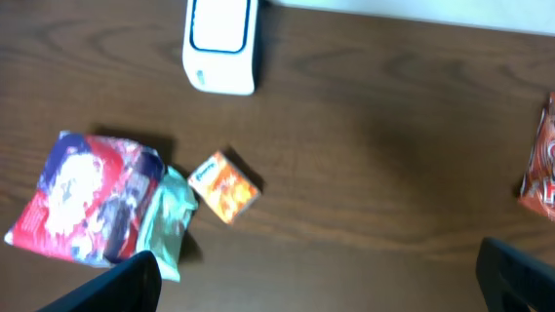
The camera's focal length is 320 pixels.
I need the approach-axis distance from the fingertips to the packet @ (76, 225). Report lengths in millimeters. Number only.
191
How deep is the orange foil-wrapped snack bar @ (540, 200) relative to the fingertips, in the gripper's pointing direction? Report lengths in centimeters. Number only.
24.6
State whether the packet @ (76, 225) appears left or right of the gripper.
left
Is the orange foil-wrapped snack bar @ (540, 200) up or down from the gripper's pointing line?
down
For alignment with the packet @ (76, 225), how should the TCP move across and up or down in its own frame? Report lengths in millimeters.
left by 242, down by 128
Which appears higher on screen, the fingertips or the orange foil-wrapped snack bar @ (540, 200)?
the orange foil-wrapped snack bar @ (540, 200)
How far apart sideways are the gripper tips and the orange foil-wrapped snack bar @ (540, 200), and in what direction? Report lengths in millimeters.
right by 272
